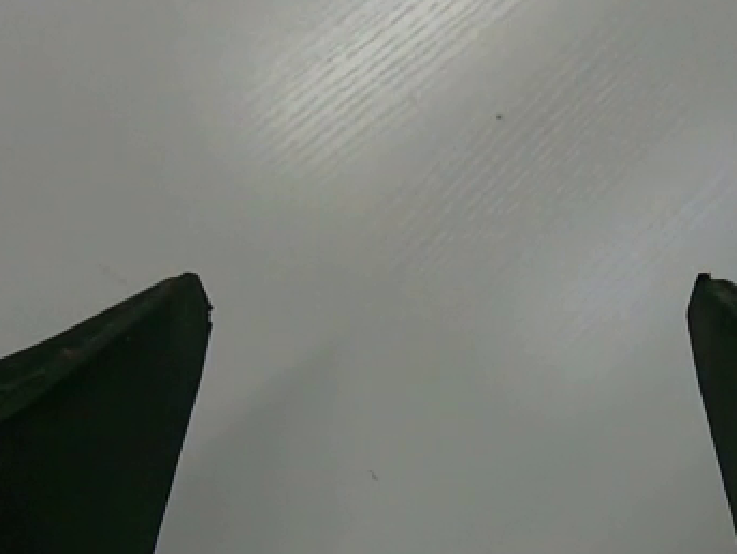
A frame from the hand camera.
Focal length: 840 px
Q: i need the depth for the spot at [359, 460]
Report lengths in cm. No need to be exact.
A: ~36 cm.
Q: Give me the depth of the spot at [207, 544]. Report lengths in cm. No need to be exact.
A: ~35 cm.
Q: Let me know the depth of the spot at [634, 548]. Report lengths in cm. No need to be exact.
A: ~39 cm.
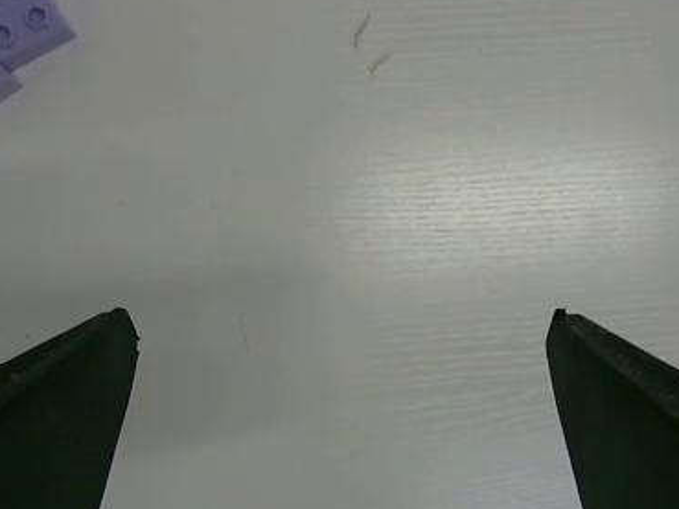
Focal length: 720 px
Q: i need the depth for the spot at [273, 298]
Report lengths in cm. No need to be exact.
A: ~34 cm.
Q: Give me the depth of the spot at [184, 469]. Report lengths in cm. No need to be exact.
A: ~34 cm.
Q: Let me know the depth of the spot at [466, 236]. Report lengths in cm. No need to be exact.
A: ~34 cm.
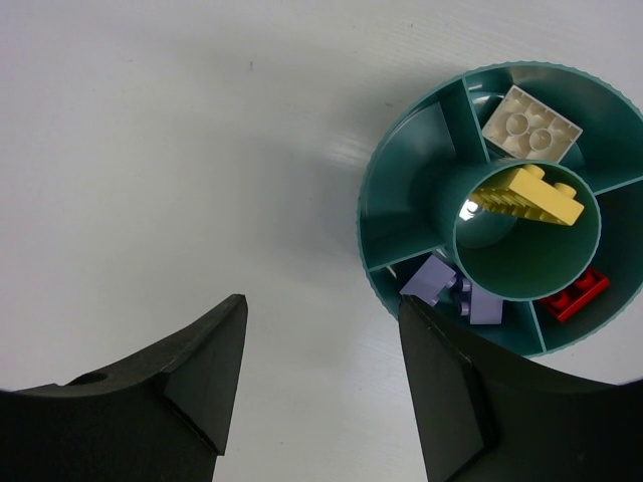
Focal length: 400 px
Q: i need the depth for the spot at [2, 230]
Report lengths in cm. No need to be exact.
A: ~33 cm.
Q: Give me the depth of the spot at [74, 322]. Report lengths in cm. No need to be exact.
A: ~34 cm.
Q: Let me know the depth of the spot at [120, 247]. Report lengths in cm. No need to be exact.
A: ~32 cm.
